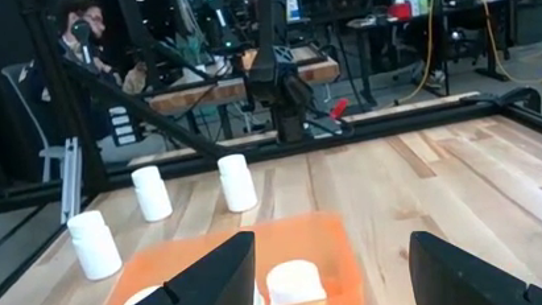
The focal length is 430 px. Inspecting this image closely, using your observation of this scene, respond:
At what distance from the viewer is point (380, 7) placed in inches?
148.93

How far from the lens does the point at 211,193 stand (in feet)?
2.183

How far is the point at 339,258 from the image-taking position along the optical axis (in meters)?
0.350

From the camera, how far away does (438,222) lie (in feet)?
1.438

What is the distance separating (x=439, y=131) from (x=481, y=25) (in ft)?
11.616

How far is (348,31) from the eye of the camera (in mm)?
3810

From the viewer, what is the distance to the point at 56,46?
709 millimetres

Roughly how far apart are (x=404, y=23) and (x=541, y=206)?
335.3 centimetres

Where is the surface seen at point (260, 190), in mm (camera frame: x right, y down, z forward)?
(-14, 57, 633)

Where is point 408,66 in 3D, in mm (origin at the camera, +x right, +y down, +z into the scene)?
(1243, -770, 3855)

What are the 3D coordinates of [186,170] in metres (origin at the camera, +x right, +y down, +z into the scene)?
(-0.148, 0.034, 0.777)

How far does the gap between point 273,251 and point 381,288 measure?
10.1 cm

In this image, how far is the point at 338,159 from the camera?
2.247ft

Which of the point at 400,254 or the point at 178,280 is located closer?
the point at 178,280

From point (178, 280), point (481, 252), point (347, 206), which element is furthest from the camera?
point (347, 206)

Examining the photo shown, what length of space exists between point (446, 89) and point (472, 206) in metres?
3.210

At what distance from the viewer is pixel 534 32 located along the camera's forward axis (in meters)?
3.783

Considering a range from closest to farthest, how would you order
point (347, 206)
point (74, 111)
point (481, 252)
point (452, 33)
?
point (481, 252) → point (347, 206) → point (74, 111) → point (452, 33)

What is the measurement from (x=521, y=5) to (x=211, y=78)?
10.707ft

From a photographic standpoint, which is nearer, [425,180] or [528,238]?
[528,238]

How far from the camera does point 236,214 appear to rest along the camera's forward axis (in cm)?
56.8

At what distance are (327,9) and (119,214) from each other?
3.486 metres

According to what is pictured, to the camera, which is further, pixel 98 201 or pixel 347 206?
pixel 98 201
